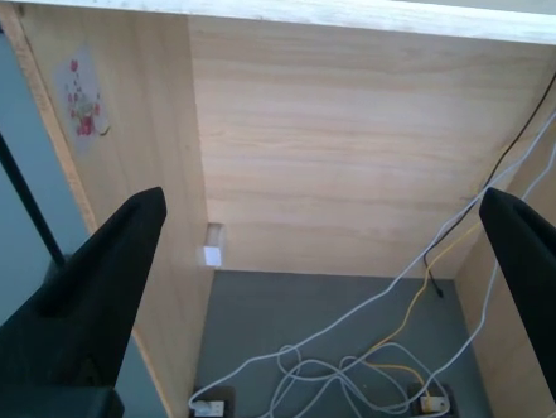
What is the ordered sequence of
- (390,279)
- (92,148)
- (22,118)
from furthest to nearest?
(22,118), (390,279), (92,148)

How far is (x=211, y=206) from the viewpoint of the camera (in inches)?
42.96

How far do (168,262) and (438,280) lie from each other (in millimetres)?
891

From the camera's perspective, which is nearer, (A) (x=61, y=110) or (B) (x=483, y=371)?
(A) (x=61, y=110)

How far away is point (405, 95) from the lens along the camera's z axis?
2.836 ft

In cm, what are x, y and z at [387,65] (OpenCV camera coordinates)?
(21.5, -28.0, 81.8)

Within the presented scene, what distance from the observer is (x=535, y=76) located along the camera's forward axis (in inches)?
32.41

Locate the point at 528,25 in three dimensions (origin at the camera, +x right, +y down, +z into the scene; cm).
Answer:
(14.1, -10.3, 23.3)

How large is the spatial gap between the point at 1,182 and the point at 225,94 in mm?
1062

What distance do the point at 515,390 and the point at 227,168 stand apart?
861mm

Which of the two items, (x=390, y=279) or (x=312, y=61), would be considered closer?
(x=312, y=61)

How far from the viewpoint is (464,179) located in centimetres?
101.8

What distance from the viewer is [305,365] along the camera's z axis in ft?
3.637

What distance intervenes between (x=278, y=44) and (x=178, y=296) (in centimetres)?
51.3

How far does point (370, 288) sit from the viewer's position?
126.7 centimetres

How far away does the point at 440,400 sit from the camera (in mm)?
1062

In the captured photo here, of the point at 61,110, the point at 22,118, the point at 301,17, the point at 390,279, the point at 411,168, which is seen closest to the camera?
the point at 301,17

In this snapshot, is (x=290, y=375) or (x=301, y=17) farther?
(x=290, y=375)

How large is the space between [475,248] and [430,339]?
28.8 centimetres

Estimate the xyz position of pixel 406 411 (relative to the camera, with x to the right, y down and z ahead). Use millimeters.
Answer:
(327, 513, 1047)

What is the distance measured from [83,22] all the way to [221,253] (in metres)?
0.805

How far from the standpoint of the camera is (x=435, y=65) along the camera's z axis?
0.817m

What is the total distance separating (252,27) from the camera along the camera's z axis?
2.527 feet
